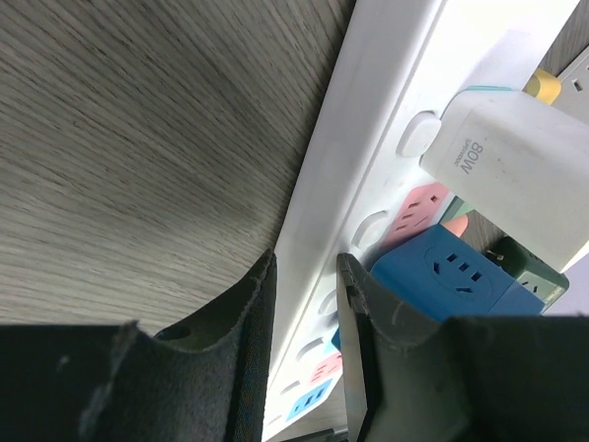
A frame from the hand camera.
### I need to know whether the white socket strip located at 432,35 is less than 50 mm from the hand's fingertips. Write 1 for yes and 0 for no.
0

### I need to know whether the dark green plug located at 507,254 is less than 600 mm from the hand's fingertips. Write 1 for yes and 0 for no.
1

